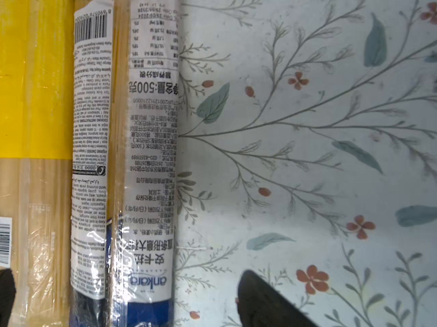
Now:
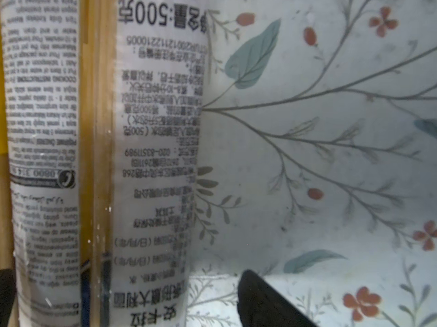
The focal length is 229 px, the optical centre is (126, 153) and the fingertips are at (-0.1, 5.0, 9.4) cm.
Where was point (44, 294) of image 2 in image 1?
[85, 236]
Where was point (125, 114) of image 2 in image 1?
[131, 137]
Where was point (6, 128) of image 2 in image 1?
[73, 145]
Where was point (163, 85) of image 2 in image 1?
[152, 122]
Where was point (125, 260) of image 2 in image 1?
[131, 219]
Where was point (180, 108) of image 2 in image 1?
[163, 134]
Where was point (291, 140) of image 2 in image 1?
[243, 155]
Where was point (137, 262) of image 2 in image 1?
[138, 221]
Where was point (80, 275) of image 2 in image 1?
[106, 226]
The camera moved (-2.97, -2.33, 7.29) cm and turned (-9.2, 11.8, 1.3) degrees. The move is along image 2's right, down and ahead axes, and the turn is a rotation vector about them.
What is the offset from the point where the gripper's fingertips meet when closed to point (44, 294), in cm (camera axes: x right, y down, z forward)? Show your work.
Match in image 1: (85, 236)
Lens distortion: small
Without the rotation = (85, 236) rotated by (9.2, -11.8, -1.3) degrees = (38, 201)
Shift in y = 201 - 294 = -93 px
Pixels from centre = 201 - 153 = 48 px
Depth = (focal length * move down - pixels from centre * move ahead) / shift = (229 * (-2.33) - 48 * 7.29) / (-93) = (-533.57 - 349.92) / (-93) = -883.49 / (-93) = 9.5 cm
Right of the camera ~ -3.4 cm
Down from the camera ~ 5.5 cm
Offset = (right, down, depth) - fingertips = (-3.4, 5.5, 9.5) - (-0.1, 5.0, 9.4) = (-3.3, 0.5, 0.1) cm
Between the fingers? maybe
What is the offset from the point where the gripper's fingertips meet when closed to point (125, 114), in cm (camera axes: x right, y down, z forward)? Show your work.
Match in image 1: (131, 137)
Lens distortion: small
Without the rotation = (131, 137) rotated by (9.2, -11.8, -1.3) degrees = (82, 99)
Shift in x = 82 - 125 = -43 px
Pixels from centre = 82 - 126 = -44 px
Depth = (focal length * move right - pixels from centre * move ahead) / shift = (229 * (-2.97) - (-44) * 7.29) / (-43) = (-680.13 - (-320.76)) / (-43) = -359.37 / (-43) = 8.4 cm
Right of the camera = (x - centre x) * depth / focal length = (125 - 126) * 8.4 / 229 = 0.0 cm
Down from the camera = (y - centre y) * depth / focal length = (114 - 153) * 8.4 / 229 = -1.4 cm
Offset = (right, down, depth) - fingertips = (0.0, -1.4, 8.4) - (-0.1, 5.0, 9.4) = (0.1, -6.4, -1.0) cm
Between the fingers? no
